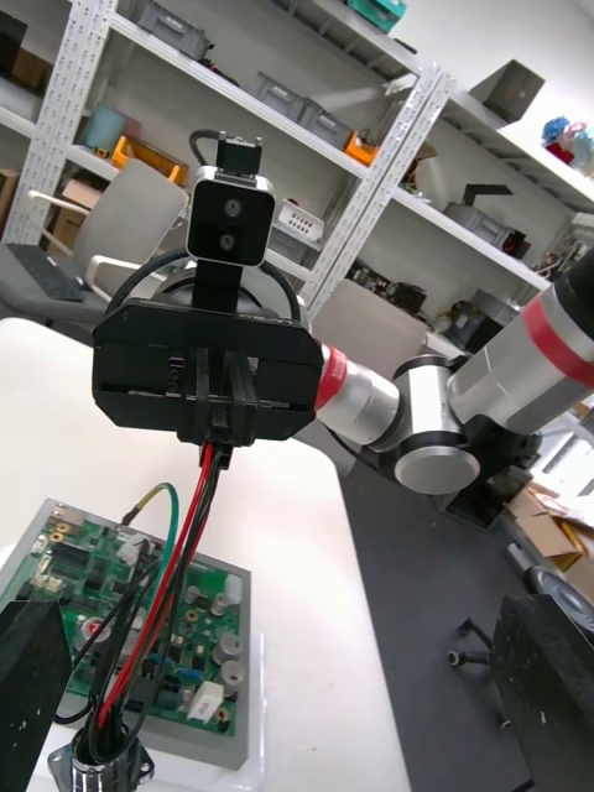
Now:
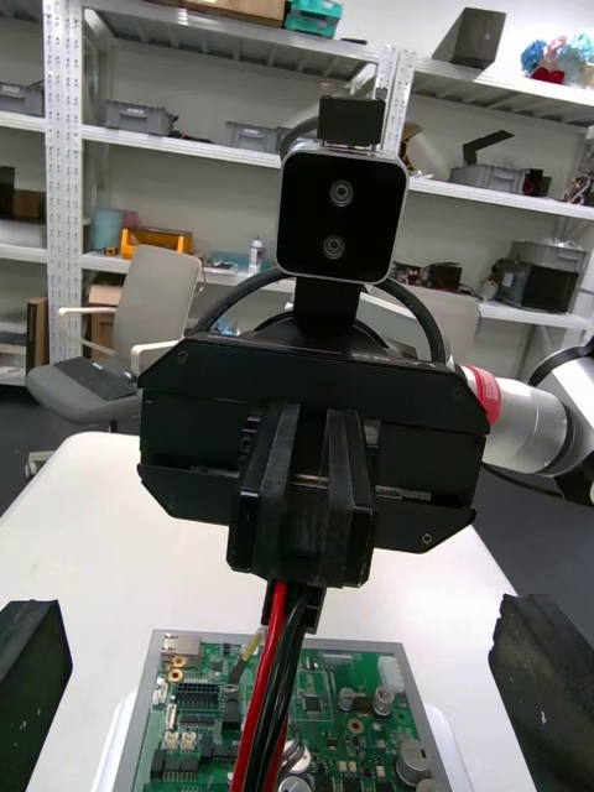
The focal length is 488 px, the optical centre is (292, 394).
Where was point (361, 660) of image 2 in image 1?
[214, 573]
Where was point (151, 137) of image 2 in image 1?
[181, 56]
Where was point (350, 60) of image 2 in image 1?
[396, 62]
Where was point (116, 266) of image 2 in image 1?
[103, 170]
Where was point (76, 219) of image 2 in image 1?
[76, 106]
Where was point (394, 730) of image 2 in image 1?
[220, 627]
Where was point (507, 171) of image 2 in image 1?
[495, 224]
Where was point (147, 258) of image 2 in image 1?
[138, 174]
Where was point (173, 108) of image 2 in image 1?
[213, 35]
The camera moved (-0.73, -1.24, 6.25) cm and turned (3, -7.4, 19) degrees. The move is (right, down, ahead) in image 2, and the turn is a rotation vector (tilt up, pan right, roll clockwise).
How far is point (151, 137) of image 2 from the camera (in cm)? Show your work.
Match in image 1: (181, 56)
Lens distortion: small
Without the rotation = (181, 56) rotated by (-3, 7.4, -19) degrees = (155, 143)
Disparity in y = 143 - 137 = 6 px, too small to triangulate
Depth ≈ 218.1 cm
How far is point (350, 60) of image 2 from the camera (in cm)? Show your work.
Match in image 1: (396, 62)
Lens distortion: small
Without the rotation = (396, 62) rotated by (-3, 7.4, -19) degrees = (348, 66)
Disparity in y = 66 - 60 = 6 px, too small to triangulate
Depth ≈ 206.1 cm
